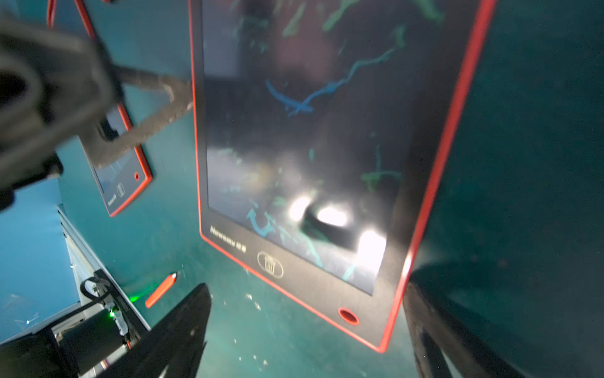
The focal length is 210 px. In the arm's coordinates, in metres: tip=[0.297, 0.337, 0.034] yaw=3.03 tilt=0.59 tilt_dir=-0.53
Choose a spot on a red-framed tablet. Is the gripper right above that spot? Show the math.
Red-framed tablet: at (330, 91)
Spot straight below the gripper: (331, 275)
Offset right in the image ≈ -0.003 m
Offset up in the image ≈ 0.084 m
Image right, in the arm's axes = (cos(yaw), sin(yaw)) = (cos(3.03), sin(3.03)) = (-0.994, 0.111)
Image up, in the arm's axes = (-sin(yaw), cos(yaw)) = (-0.111, -0.994)
Move = offset right × image right + offset up × image up = -0.003 × (-0.994, 0.111) + 0.084 × (-0.111, -0.994) = (-0.006, -0.084) m
New position = tip + move = (0.297, 0.337) + (-0.006, -0.084) = (0.291, 0.253) m
Distance to move = √((-0.006)² + (-0.084)²) = 0.084 m
Lined up (within 0.02 m)? 0.084 ≥ 0.02, so no
